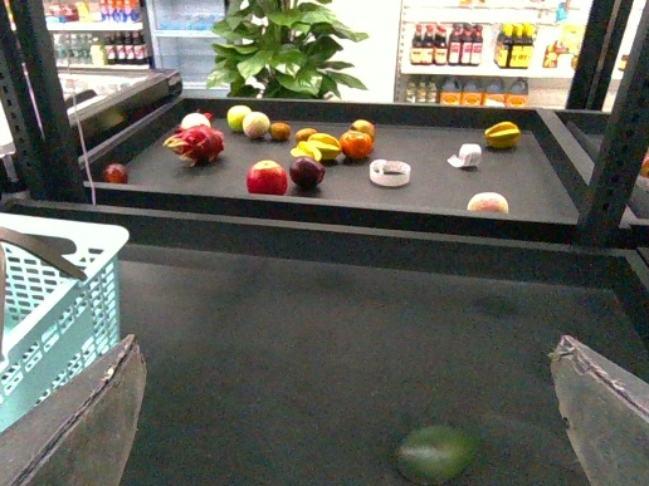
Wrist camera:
The camera is separated from the dark green fruit near 437,455 by 518 mm.
The span of the dark green fruit near 437,455 from edge to edge is 69 mm.
